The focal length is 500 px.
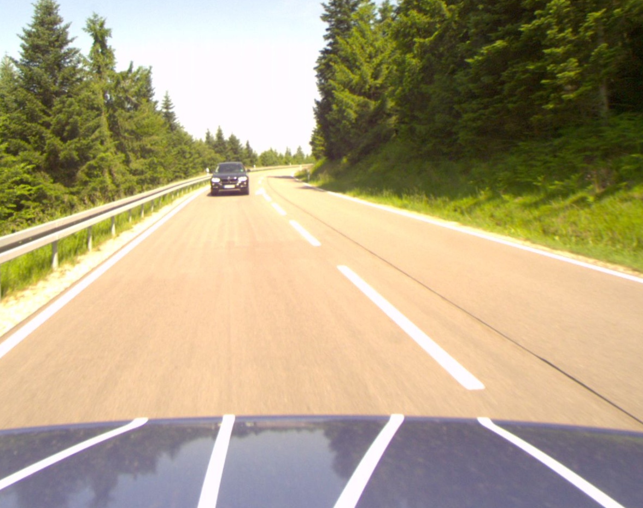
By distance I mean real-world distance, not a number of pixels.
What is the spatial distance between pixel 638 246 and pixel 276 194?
17445 millimetres

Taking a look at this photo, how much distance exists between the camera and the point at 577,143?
14.5m

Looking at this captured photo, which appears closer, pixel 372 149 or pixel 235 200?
pixel 235 200

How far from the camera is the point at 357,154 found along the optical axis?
35.6 meters

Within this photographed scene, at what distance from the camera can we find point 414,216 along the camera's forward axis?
1613 cm

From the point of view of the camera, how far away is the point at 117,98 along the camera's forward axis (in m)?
34.4

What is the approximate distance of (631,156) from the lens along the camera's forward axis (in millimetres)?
13514

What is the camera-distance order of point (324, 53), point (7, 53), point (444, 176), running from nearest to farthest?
1. point (444, 176)
2. point (7, 53)
3. point (324, 53)

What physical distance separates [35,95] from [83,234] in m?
21.9

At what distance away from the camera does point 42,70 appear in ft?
81.5

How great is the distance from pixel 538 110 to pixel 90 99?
91.1ft

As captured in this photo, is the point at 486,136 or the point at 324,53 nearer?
the point at 486,136

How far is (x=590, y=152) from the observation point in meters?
15.1

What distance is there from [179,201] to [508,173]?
13.6 metres

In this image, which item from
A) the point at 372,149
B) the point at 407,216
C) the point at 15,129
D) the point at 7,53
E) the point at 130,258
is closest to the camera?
the point at 130,258

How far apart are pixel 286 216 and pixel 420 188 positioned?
7800 mm

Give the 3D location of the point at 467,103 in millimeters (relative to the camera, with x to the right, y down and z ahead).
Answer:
(5553, -5974, 20332)

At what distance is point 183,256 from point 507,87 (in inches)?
473

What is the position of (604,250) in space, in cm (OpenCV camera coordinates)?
(467, -16, 964)

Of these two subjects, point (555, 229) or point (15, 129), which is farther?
point (15, 129)

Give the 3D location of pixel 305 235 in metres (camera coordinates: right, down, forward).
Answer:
(-0.45, -0.41, 11.25)

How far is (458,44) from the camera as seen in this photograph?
2063 centimetres

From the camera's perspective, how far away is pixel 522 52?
15.3 m
